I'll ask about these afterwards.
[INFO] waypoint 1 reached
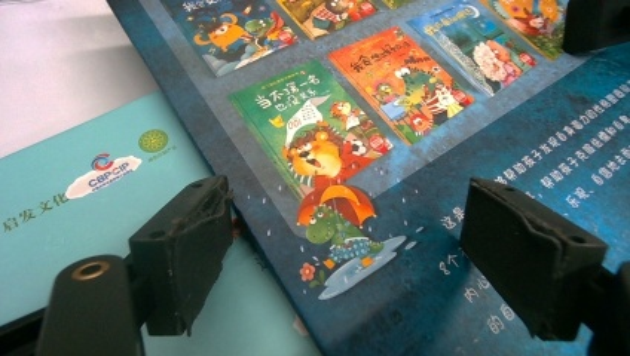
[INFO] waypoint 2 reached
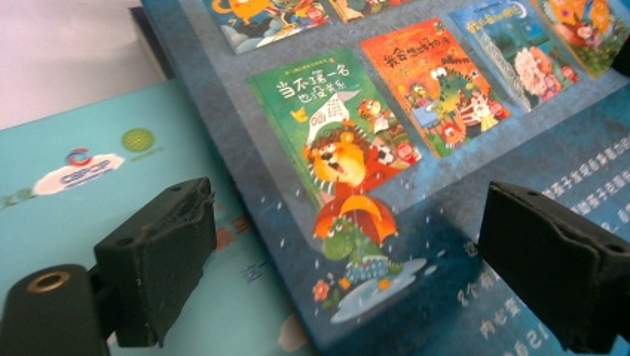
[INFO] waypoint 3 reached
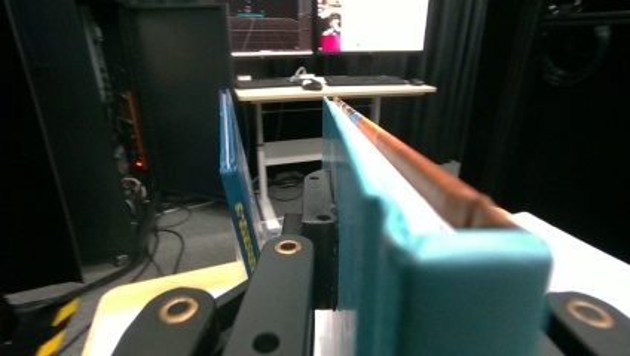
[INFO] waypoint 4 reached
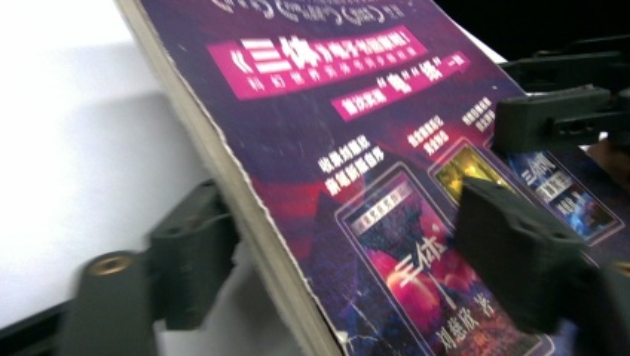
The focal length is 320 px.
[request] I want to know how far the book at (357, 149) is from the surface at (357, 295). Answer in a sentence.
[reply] A string stretched from the book at (357, 149) to the surface at (357, 295) would measure 0.052 meters.
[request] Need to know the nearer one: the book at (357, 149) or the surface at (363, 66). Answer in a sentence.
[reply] Between the book at (357, 149) and the surface at (363, 66), the one closer to the camera is the book at (357, 149).
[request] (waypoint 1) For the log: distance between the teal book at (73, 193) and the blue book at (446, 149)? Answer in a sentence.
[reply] distance from the teal book at (73, 193) to the blue book at (446, 149) is roughly 0.123 meters
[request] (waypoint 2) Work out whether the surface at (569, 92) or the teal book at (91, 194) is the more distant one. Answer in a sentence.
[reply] Depth comparison of the surface at (569, 92) and the teal book at (91, 194): the farther is the surface at (569, 92).
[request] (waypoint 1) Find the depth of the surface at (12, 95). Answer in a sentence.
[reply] Seen from the camera, the surface at (12, 95) lies at a depth of 0.140 meters.
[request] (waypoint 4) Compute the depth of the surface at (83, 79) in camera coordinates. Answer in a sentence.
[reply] The surface at (83, 79) is at a depth of 0.147 meters.
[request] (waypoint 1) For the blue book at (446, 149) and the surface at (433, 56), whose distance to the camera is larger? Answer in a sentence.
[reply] Between the blue book at (446, 149) and the surface at (433, 56), the more distant from the lens is the surface at (433, 56).
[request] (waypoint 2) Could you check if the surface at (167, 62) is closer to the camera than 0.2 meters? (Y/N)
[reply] Y
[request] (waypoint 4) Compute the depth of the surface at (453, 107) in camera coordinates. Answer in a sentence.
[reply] Seen from the camera, the surface at (453, 107) lies at a depth of 0.155 meters.
